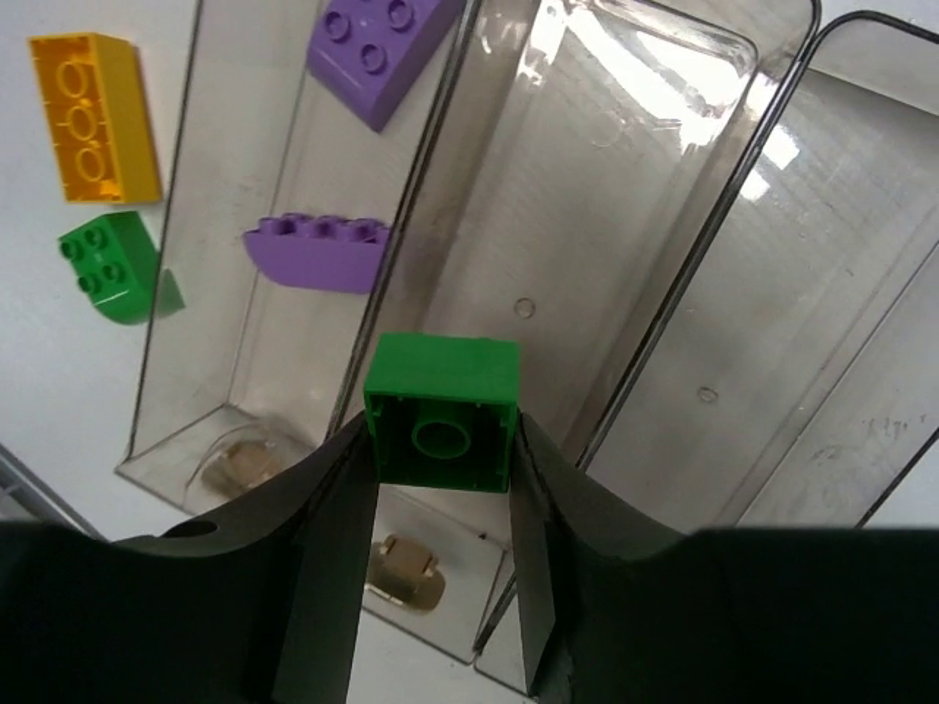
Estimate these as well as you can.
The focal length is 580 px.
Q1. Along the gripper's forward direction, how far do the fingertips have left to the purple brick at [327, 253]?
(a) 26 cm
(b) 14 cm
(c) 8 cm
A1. c

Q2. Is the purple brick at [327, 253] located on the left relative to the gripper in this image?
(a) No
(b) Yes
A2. b

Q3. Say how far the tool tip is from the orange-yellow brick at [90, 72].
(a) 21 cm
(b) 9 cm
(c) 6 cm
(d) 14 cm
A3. a

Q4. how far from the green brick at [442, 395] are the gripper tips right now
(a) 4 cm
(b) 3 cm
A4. b

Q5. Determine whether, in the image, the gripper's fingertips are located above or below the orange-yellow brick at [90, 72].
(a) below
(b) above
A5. a

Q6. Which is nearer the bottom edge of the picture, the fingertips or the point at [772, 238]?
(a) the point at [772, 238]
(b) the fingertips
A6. b

